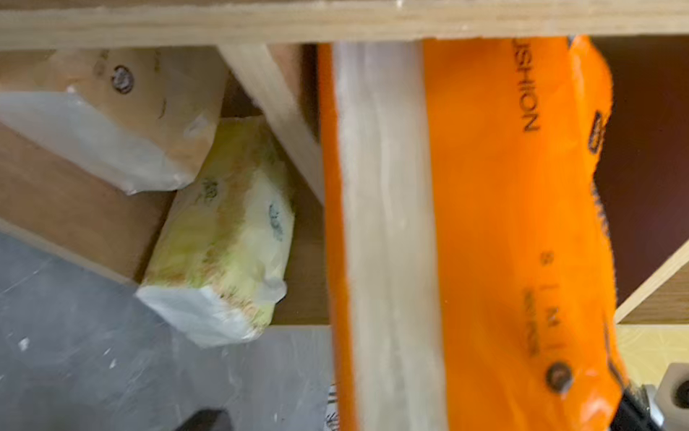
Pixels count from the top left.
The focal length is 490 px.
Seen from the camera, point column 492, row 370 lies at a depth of 10.6 cm.
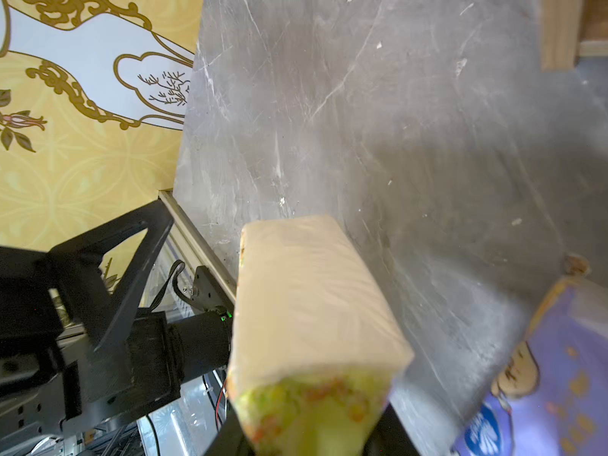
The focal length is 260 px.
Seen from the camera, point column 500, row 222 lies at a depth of 13.6 cm.
